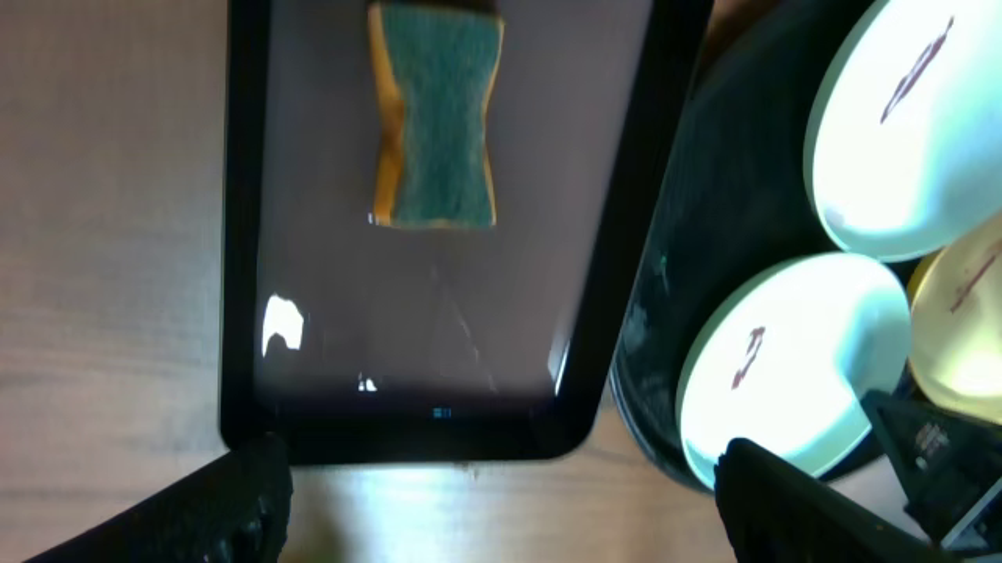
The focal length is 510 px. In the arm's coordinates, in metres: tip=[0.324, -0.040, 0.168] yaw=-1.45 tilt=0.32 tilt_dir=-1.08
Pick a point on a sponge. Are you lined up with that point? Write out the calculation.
Sponge: at (436, 44)
Spot straight below the gripper: (399, 235)
Gap right in the picture ~ 0.015 m
Gap up in the picture ~ 0.085 m
Picture right, in the arm's axes = (cos(yaw), sin(yaw)) = (cos(-1.45), sin(-1.45)) = (0.121, -0.993)
Picture up, in the arm's axes = (-sin(yaw), cos(yaw)) = (0.993, 0.121)
Move = gap right * picture right + gap up * picture up = 0.015 * (0.121, -0.993) + 0.085 * (0.993, 0.121) = (0.086, -0.005) m
Target = tip + move = (0.324, -0.040) + (0.086, -0.005) = (0.410, -0.045) m
Distance to move = sqrt(0.086**2 + (-0.005)**2) = 0.086 m
Lined up (within 0.02 m)? 0.086 >= 0.02, so no
